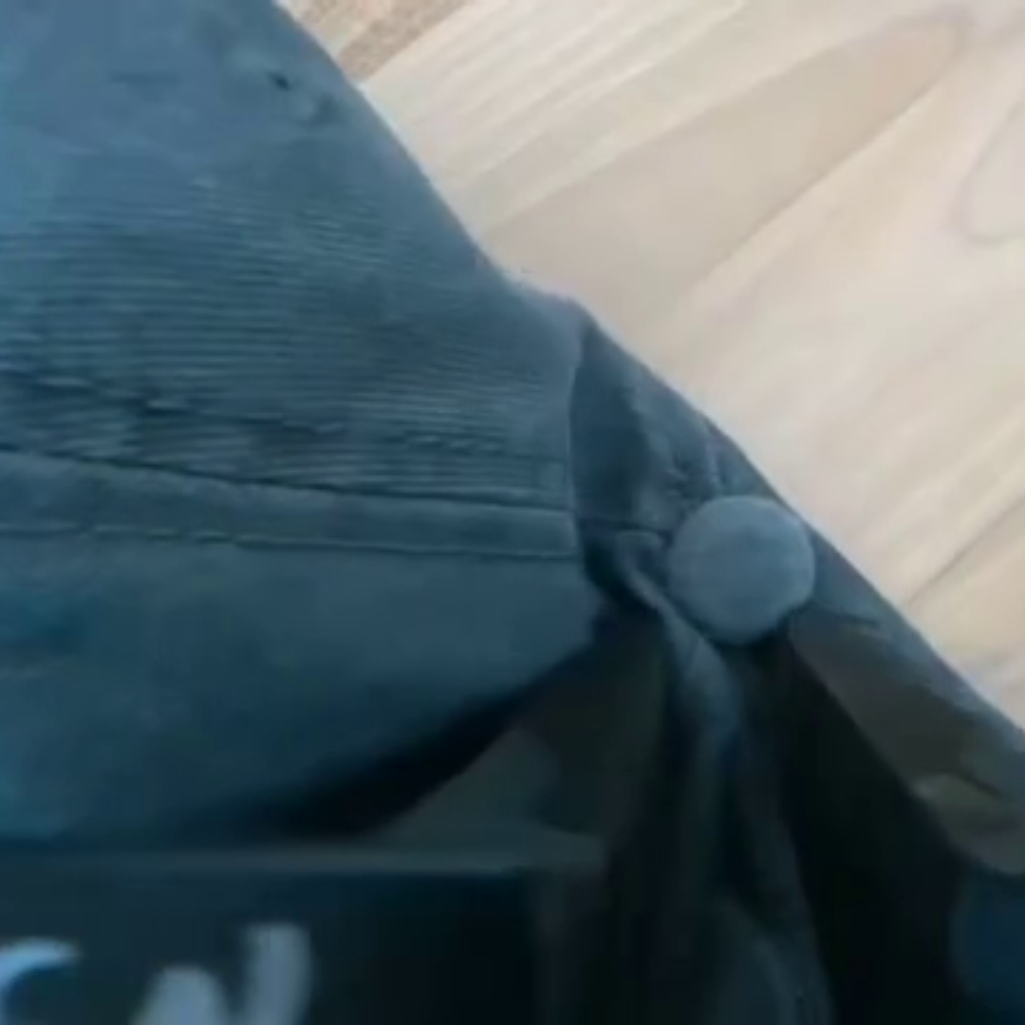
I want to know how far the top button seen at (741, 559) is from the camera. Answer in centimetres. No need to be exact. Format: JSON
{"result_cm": 9}
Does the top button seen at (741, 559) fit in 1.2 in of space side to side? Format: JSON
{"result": true}
